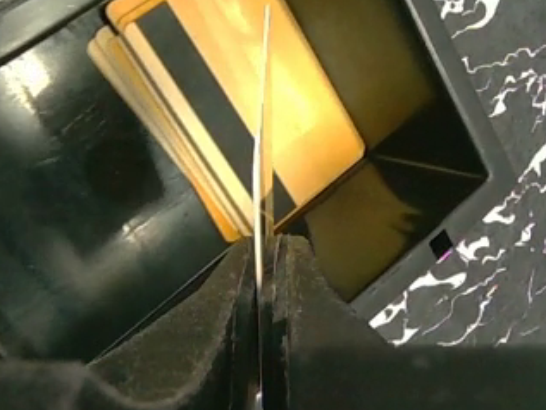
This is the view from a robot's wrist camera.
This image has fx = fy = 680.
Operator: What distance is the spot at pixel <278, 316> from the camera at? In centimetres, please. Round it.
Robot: around 10 centimetres
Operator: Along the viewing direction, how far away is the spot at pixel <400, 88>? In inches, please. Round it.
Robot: around 8 inches
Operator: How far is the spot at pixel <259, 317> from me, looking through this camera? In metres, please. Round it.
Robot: around 0.10 metres
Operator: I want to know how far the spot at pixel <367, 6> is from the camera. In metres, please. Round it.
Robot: around 0.19 metres
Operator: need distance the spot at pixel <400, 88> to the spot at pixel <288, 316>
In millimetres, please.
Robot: around 130 millimetres
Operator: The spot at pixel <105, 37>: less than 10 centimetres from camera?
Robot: no
